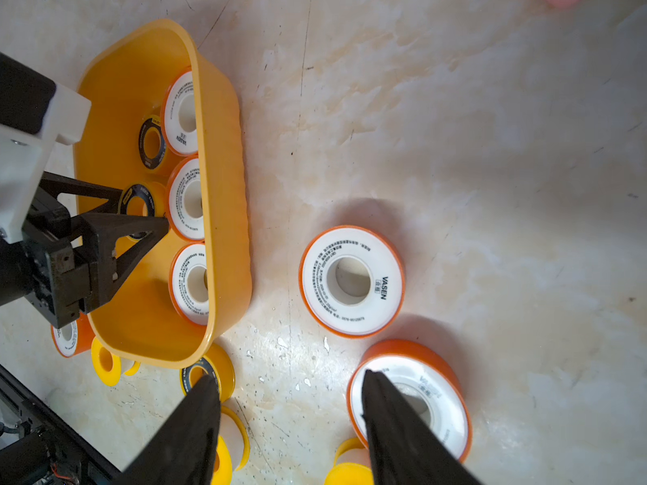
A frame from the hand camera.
**Lateral offset direction of the roll seen at <350, 273> relative to the TCP: left or right?
A. right B. left**
A.

**Is the roll seen at <350, 273> still farther away than 0.2 m along the line the tool tip is pointing?
A. No B. Yes**
A.

